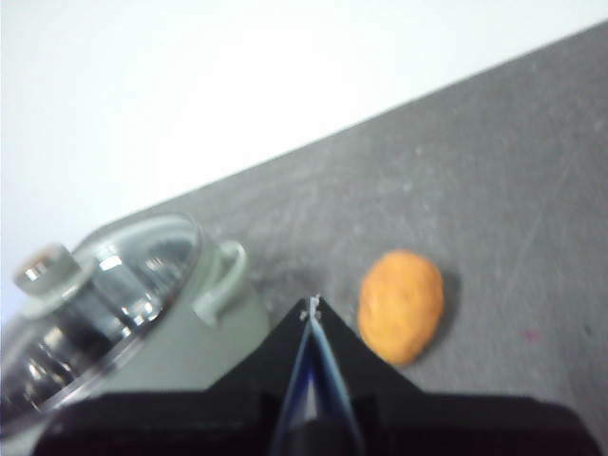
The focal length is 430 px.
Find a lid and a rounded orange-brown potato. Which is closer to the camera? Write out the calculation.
Lid: at (51, 332), depth ≈ 42.7 cm
Rounded orange-brown potato: at (402, 287), depth ≈ 32.6 cm
Compare the depths: 32.6 < 42.7
Closer to the camera: rounded orange-brown potato
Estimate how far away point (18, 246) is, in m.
1.117
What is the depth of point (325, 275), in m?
0.478
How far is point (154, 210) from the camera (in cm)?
95.7
